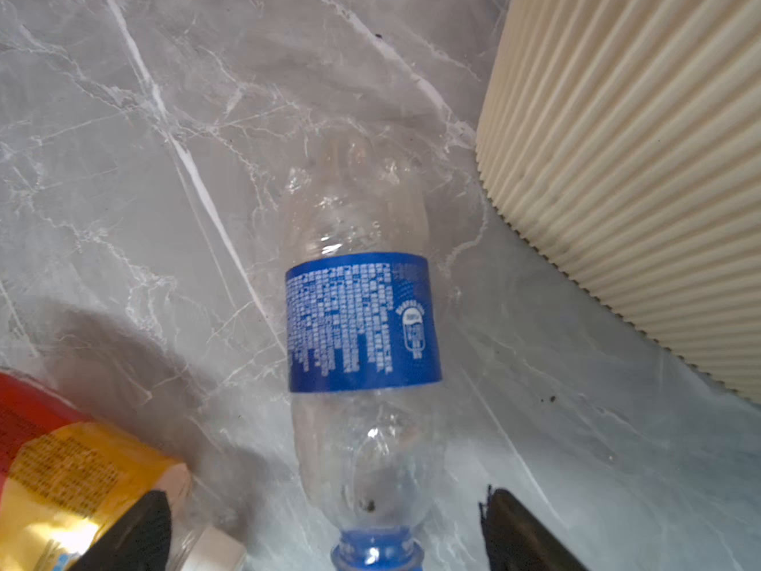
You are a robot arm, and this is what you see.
[request] Tell the distance of the fingers tips to the red-and-yellow bottle at x=15, y=479. Round it. Use a full sentence.
[reply] The red-and-yellow bottle at x=15, y=479 sits 4in from the gripper's fingertips.
[request] Tell the distance of the fingers tips to the bin at x=683, y=163. Round it. Use a full sentence.
[reply] The bin at x=683, y=163 sits 5in from the gripper's fingertips.
